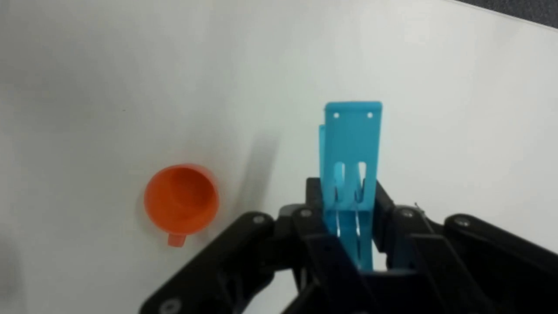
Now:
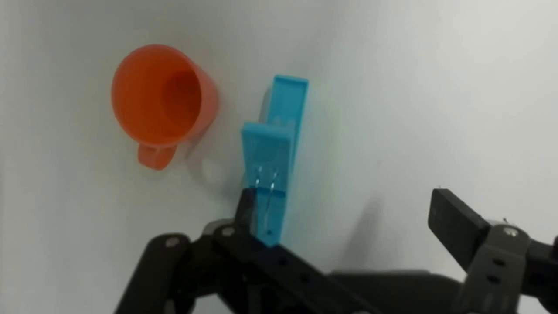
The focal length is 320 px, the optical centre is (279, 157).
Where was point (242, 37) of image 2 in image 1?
[228, 140]
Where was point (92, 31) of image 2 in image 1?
[100, 143]
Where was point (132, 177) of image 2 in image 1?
[149, 250]
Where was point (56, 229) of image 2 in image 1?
[82, 303]
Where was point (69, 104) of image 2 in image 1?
[84, 202]
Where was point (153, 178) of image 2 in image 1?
[168, 248]
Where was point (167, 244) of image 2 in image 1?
on the gripper
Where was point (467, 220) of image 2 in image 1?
on the gripper
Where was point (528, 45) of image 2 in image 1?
[411, 131]
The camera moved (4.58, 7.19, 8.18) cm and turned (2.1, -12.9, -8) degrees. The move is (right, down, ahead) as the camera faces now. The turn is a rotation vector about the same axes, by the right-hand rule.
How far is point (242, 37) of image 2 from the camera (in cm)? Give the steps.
Same point in image 1: (228, 140)
Lens distortion: small
Without the rotation = (228, 140) rotated by (-2.1, 12.9, 8) degrees = (302, 150)
Disparity in y = 150 - 37 = 113 px
Pixels from centre = 150 - 157 = -7 px
Depth = (focal length * move down - pixels from centre * move ahead) / disparity = (320 * 7.19 - (-7) * 8.18) / 113 = (2300.8 - (-57.26)) / 113 = 2358.06 / 113 = 20.9 cm
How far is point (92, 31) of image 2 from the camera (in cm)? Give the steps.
Same point in image 1: (100, 143)
Lens distortion: small
Without the rotation = (100, 143) rotated by (-2.1, 12.9, 8) degrees = (188, 138)
Disparity in y = 138 - 31 = 107 px
Pixels from centre = 138 - 157 = -19 px
Depth = (focal length * move down - pixels from centre * move ahead) / disparity = (320 * 7.19 - (-19) * 8.18) / 107 = (2300.8 - (-155.42)) / 107 = 2456.22 / 107 = 23.0 cm
